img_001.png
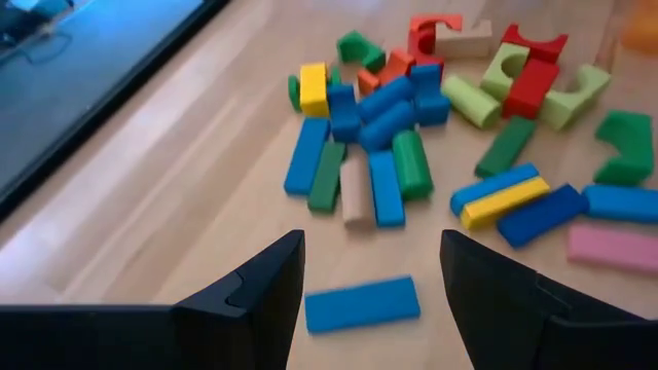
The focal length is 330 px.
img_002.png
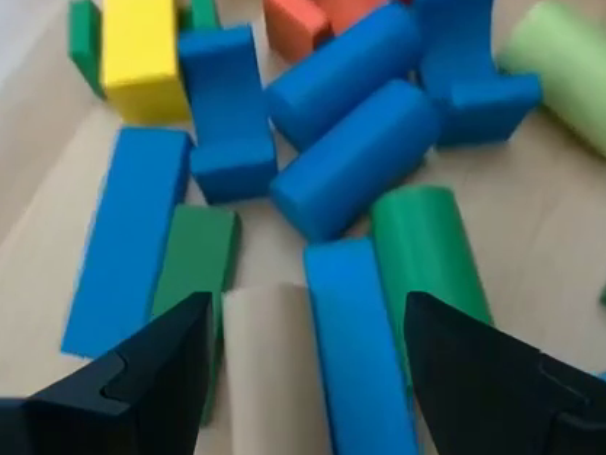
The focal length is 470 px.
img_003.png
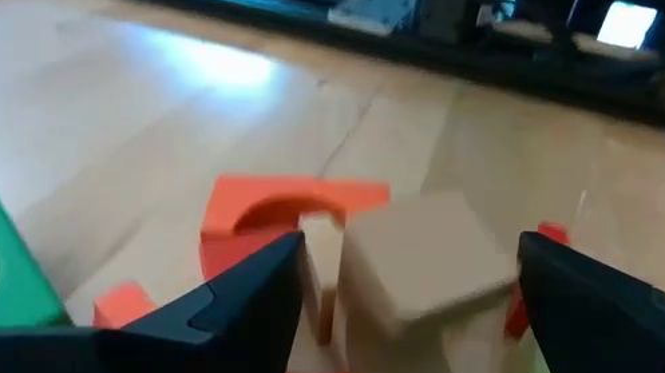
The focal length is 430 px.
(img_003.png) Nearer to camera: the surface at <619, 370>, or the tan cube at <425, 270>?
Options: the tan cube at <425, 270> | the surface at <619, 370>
the surface at <619, 370>
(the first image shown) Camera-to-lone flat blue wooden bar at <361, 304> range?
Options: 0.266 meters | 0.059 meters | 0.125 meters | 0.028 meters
0.266 meters
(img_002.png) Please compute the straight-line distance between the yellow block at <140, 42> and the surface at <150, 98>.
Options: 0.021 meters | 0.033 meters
0.021 meters
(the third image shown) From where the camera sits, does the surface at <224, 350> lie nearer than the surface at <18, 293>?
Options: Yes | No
Yes
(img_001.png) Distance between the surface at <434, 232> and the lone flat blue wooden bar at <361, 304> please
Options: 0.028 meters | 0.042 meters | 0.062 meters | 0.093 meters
0.093 meters
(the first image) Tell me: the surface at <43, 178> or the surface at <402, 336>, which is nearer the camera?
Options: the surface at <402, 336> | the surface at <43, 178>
the surface at <402, 336>
